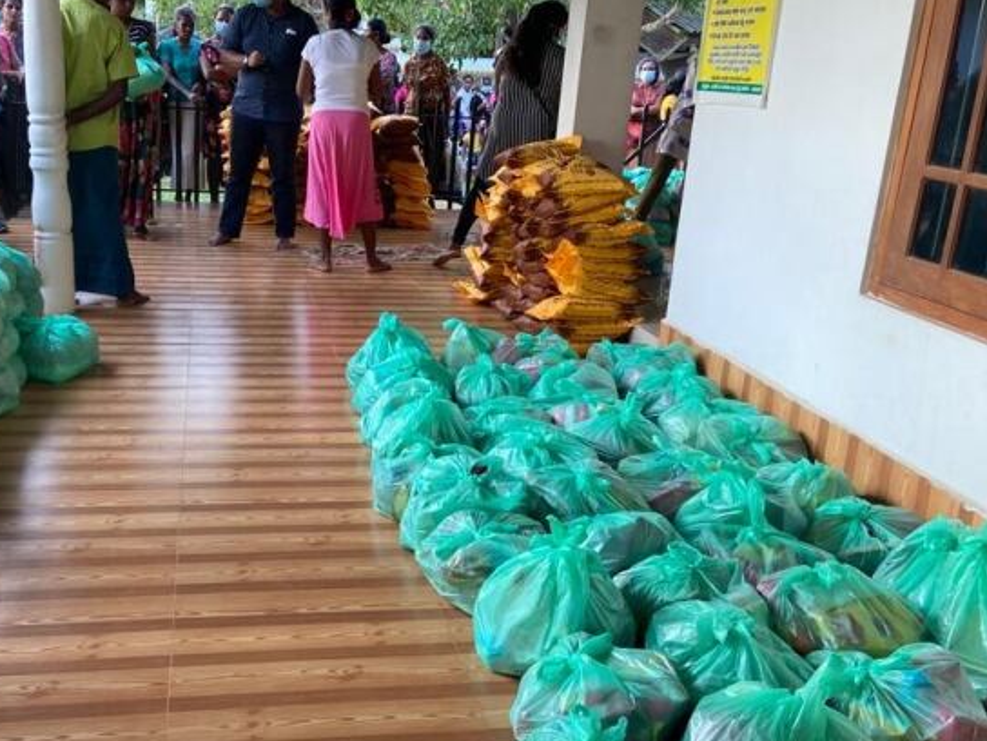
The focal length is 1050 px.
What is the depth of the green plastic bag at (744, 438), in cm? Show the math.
Edges: (699, 422), (807, 454)
True span ≈ 38.8 cm
Span in the image = √((807 − 699)² + (454 − 422)²) = 113 px
Distance from the camera = focal length × true span / span in the image = 1050 × 38.8 / 113 = 360.5 cm
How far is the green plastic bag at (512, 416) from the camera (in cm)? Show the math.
Edges: (471, 433), (544, 407)
True span ≈ 27.3 cm
Span in the image = √((544 − 471)² + (433 − 407)²) = 77 px
Distance from the camera = focal length × true span / span in the image = 1050 × 27.3 / 77 = 372.3 cm
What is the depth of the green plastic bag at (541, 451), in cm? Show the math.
Edges: (486, 448), (598, 461)
True span ≈ 34.8 cm
Span in the image = √((598 − 486)² + (461 − 448)²) = 113 px
Distance from the camera = focal length × true span / span in the image = 1050 × 34.8 / 113 = 323.4 cm
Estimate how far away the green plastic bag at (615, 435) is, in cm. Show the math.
Edges: (566, 427), (665, 443)
True span ≈ 33.8 cm
Span in the image = √((665 − 566)² + (443 − 427)²) = 100 px
Distance from the camera = focal length × true span / span in the image = 1050 × 33.8 / 100 = 354.9 cm
